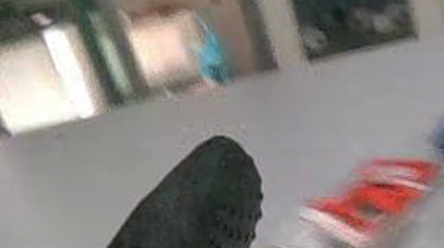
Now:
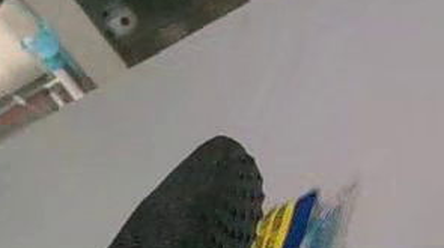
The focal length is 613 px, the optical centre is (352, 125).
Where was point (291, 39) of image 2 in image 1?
out of view
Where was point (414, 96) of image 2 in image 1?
out of view
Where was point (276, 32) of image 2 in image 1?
out of view
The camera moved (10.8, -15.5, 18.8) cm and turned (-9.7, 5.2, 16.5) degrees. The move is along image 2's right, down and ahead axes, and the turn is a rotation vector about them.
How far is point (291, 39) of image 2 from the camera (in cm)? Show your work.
Match in image 1: out of view, so can't triangulate
Estimated depth ≈ 40.1 cm
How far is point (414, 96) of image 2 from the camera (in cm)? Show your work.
Match in image 1: out of view, so can't triangulate
Estimated depth ≈ 28.1 cm
